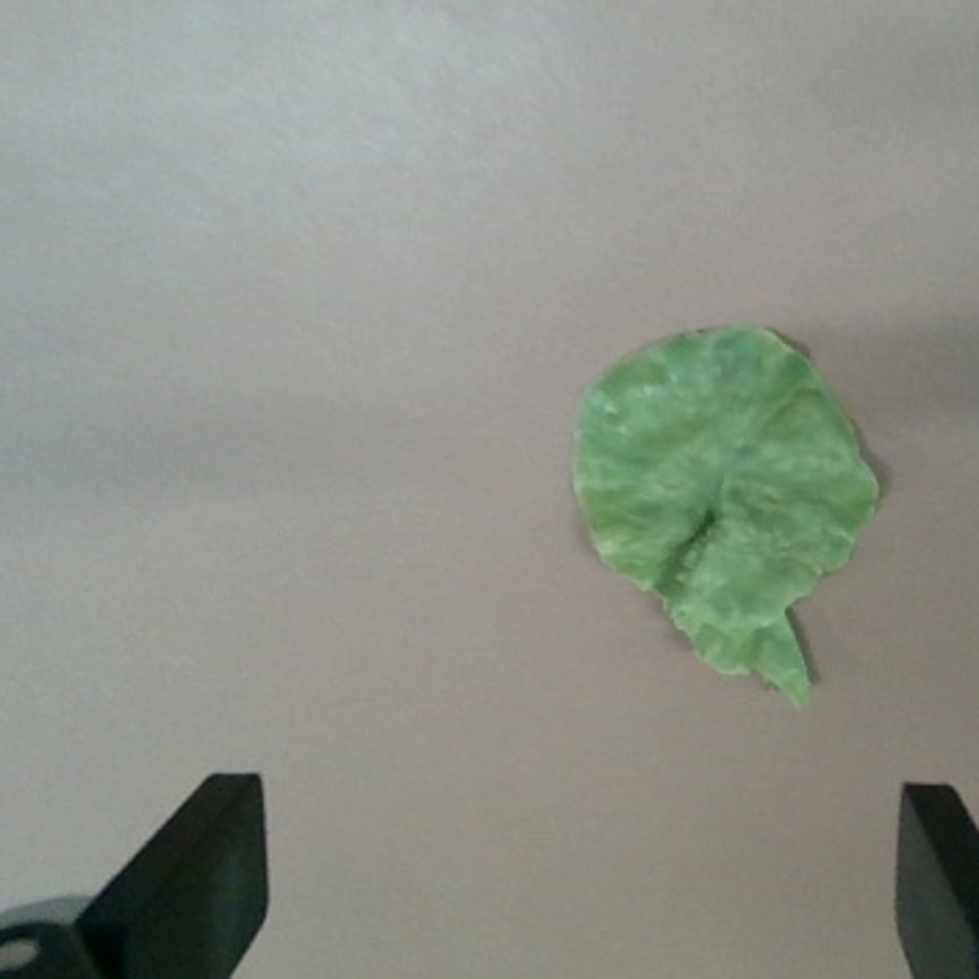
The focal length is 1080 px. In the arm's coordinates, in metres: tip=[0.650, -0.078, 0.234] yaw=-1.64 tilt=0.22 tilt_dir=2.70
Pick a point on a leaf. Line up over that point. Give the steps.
Leaf: at (728, 489)
Where the gripper would land: (674, 413)
Error right in the picture ≈ 0.019 m
Error up in the picture ≈ -0.029 m
Picture right, in the arm's axes = (cos(yaw), sin(yaw)) = (cos(-1.64), sin(-1.64)) = (-0.069, -0.998)
Picture up, in the arm's axes = (-sin(yaw), cos(yaw)) = (0.998, -0.069)
Move = error right × picture right + error up × picture up = 0.019 × (-0.069, -0.998) + (-0.029) × (0.998, -0.069) = (-0.030, -0.017) m
Target = tip + move = (0.650, -0.078) + (-0.030, -0.017) = (0.620, -0.095) m
Distance to move = √((-0.030)² + (-0.017)²) = 0.034 m
Already lined up (within 0.02 m)? 0.034 ≥ 0.02, so no
